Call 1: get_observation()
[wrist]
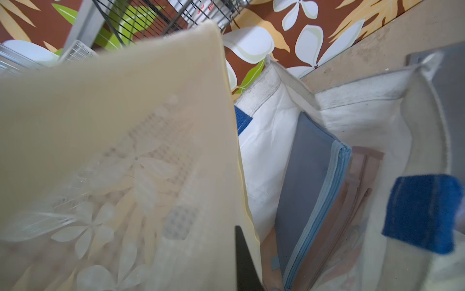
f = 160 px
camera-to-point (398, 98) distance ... 11.9 cm
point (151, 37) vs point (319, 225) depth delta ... 14.5 cm
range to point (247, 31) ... 34.0 cm
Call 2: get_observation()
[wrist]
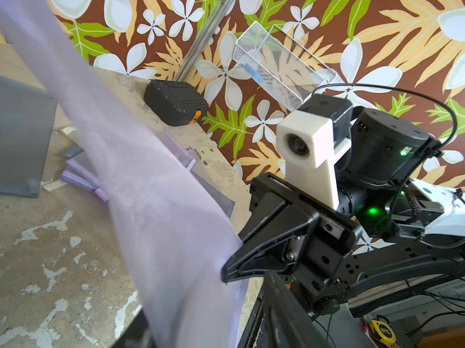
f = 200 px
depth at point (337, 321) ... 58.4 cm
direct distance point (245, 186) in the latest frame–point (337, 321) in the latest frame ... 45.6 cm
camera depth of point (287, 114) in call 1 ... 23.0 cm
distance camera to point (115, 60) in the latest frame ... 57.7 cm
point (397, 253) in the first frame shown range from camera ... 9.6 cm
